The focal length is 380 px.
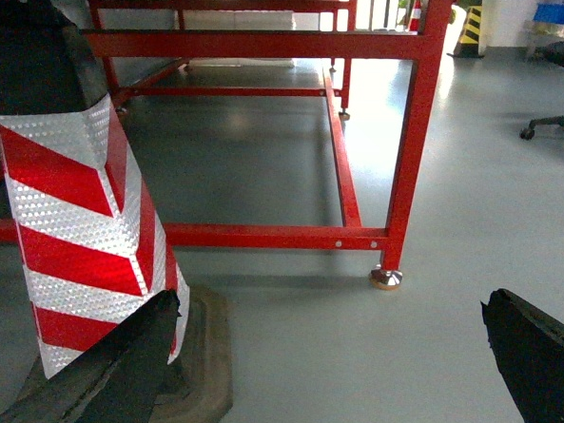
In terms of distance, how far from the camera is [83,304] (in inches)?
21.59

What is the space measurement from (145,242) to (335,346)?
1.431 feet

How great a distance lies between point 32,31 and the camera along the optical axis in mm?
416

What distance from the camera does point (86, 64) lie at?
476mm

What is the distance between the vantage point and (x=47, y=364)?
23.03 inches

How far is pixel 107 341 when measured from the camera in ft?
0.253

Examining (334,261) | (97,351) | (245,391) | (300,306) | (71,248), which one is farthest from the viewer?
(334,261)

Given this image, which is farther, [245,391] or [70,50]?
[245,391]

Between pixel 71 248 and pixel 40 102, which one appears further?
pixel 71 248

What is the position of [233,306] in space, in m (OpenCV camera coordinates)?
(-0.111, 0.218, 0.878)

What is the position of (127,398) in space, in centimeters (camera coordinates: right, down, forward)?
(-3.0, 3.7, 7.6)

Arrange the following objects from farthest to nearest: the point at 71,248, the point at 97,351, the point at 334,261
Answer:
the point at 334,261, the point at 71,248, the point at 97,351

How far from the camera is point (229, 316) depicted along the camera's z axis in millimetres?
854

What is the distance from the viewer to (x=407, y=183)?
0.773 meters

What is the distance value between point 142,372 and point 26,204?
0.497 metres

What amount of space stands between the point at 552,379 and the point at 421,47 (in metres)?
0.654

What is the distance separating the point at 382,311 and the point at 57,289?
638 mm

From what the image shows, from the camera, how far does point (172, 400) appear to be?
2.111 feet

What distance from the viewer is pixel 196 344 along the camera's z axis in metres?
0.734

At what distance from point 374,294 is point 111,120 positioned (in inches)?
26.34

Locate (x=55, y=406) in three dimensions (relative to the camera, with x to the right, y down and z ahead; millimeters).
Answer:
(-36, 31, 62)

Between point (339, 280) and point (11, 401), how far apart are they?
2.259 ft

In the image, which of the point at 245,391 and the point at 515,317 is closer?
the point at 515,317
